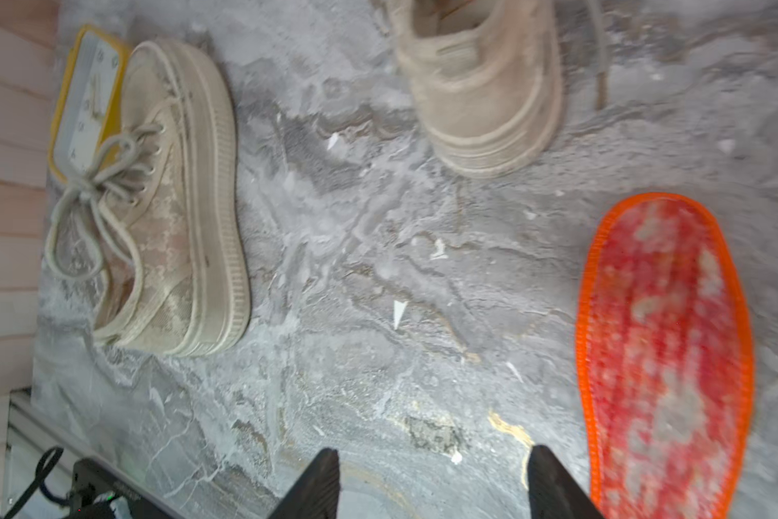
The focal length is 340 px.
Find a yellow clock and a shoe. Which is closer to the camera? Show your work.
Yellow clock: pixel (88, 105), depth: about 34.0 cm
Shoe: pixel (149, 210), depth: about 25.1 cm
Compare the depths: 25.1 < 34.0
Closer: shoe
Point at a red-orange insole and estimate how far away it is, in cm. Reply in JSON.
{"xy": [662, 330], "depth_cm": 16.9}
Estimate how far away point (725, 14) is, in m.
0.167
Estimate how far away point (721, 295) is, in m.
0.159
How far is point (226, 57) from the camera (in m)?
0.315
